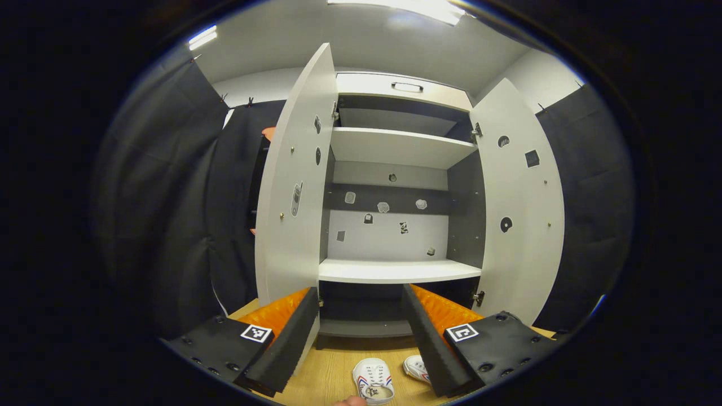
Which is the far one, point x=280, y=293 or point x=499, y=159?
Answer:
point x=499, y=159
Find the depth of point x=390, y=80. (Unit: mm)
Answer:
492 millimetres
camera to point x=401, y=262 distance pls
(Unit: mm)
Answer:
627 millimetres
